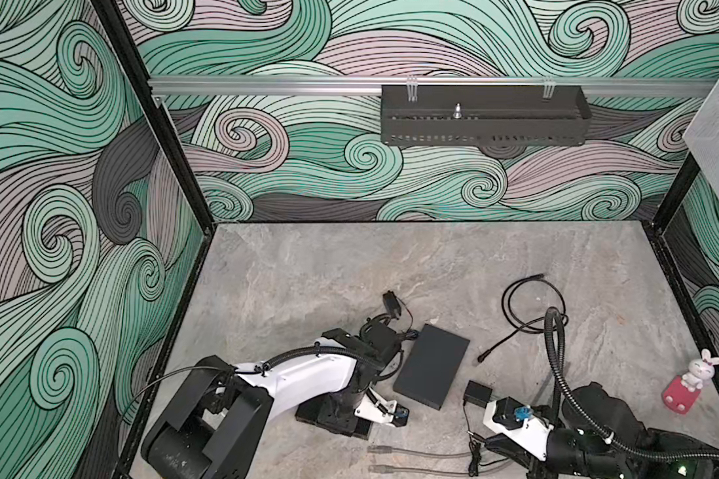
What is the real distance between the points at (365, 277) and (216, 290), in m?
0.34
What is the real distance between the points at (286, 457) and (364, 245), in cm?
53.7
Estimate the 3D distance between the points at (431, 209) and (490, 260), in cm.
22.5
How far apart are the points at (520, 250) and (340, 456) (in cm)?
65.3
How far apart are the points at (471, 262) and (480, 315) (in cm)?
16.0
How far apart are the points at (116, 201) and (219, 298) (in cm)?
29.6
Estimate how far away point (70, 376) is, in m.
0.79
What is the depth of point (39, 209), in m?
0.72
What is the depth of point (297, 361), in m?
0.57
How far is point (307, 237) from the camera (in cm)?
122.6
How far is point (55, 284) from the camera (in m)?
0.76
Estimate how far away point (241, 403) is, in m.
0.47
